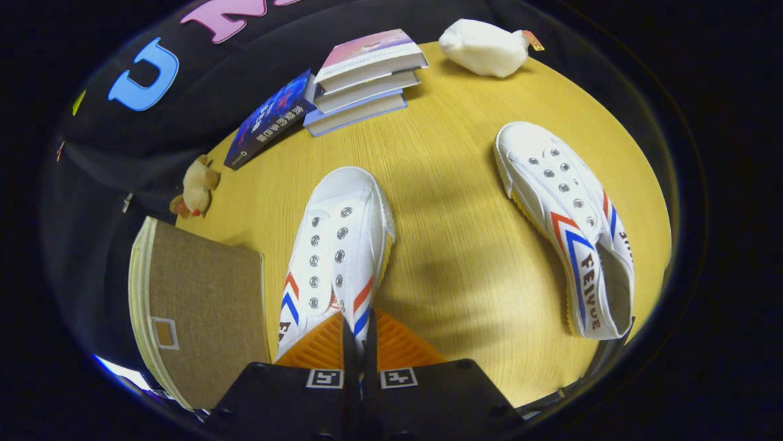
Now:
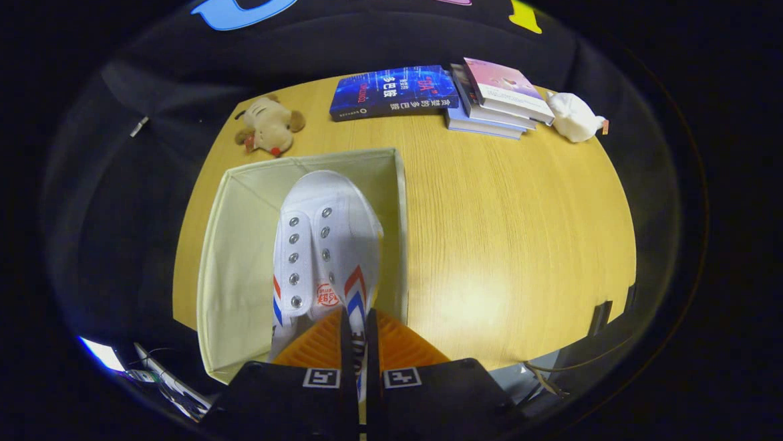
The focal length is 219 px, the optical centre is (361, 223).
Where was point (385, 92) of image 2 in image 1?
[254, 126]
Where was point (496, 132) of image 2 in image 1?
[368, 113]
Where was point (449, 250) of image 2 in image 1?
hidden
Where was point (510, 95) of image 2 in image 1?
[356, 60]
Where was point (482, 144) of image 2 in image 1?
[350, 137]
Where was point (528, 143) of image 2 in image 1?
[422, 105]
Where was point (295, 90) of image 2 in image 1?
[224, 143]
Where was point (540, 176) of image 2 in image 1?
[440, 144]
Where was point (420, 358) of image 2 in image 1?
on the gripper
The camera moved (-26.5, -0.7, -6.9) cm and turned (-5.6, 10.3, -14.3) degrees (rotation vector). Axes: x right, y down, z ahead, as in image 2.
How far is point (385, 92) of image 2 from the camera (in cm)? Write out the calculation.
Match in image 1: (254, 126)
Lens distortion: too large to triangulate
Depth ≈ 37.7 cm
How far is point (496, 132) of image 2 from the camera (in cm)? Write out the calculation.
Match in image 1: (368, 113)
Lens distortion: too large to triangulate
Depth ≈ 34.7 cm
